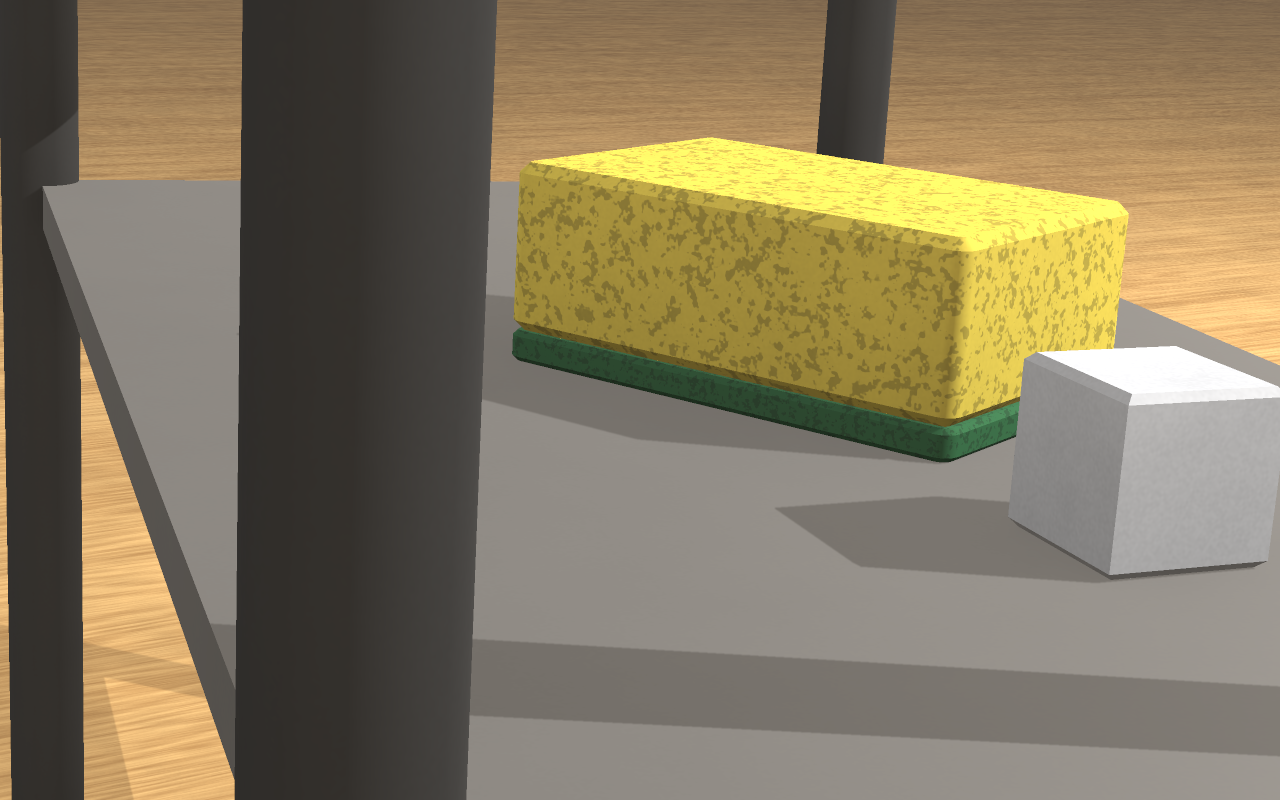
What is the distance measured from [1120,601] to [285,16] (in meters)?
0.18

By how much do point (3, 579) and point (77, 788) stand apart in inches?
10.69

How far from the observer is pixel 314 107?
0.17m

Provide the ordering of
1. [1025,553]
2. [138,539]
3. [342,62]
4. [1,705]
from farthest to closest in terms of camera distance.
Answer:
1. [138,539]
2. [1,705]
3. [1025,553]
4. [342,62]

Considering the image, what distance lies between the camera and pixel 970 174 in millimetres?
2099

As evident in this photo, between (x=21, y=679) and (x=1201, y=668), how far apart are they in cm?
41.7

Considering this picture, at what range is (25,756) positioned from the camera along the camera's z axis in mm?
629

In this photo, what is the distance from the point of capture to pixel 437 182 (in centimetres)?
17.4

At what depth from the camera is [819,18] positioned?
3.72 metres

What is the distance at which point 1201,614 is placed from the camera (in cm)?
30.9

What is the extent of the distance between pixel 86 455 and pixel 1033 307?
2.460ft

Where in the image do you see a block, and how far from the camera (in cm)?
(1146, 460), 31.7 cm

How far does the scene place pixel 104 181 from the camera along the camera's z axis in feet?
1.97

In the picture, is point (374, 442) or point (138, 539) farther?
point (138, 539)

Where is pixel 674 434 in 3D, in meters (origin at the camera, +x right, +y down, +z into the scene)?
(0.006, 0.006, 0.385)

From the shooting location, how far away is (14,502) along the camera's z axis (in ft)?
2.00

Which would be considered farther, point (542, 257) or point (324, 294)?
point (542, 257)

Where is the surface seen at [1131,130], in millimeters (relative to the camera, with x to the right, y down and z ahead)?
(549, -301, 2491)
